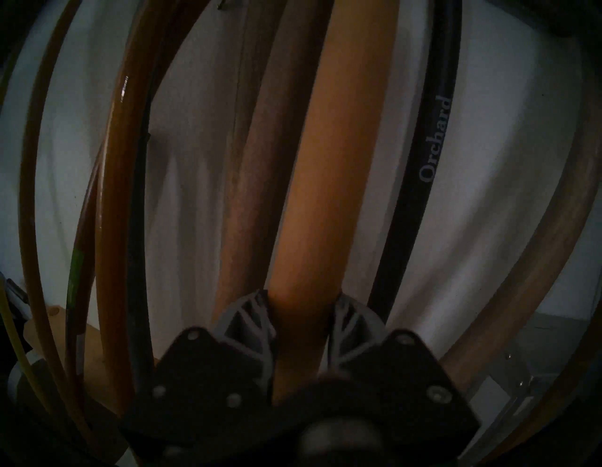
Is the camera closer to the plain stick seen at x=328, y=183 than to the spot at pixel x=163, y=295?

Yes.

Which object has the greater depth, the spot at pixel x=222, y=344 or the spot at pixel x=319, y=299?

The spot at pixel x=319, y=299.

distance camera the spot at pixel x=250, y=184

13.2 cm.

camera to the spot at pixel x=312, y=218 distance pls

9.2 cm.

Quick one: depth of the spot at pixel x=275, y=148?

12.7 cm.

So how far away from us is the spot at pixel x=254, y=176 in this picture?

13.1 cm.

